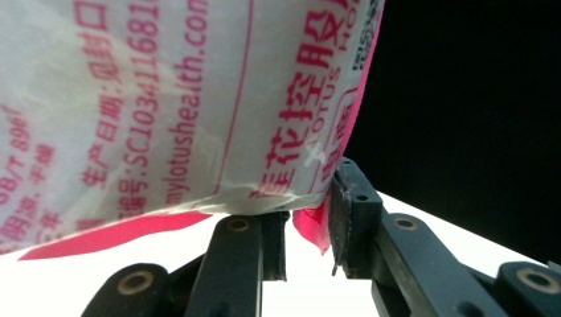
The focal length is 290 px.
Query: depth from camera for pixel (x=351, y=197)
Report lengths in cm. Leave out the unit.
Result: 7.6
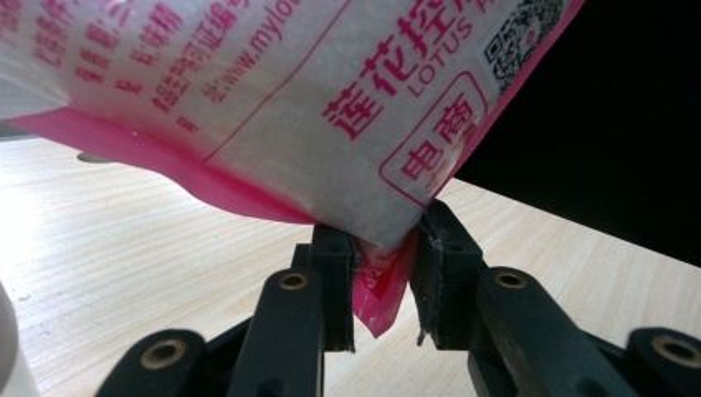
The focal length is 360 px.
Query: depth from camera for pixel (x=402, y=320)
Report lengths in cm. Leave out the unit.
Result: 19.0
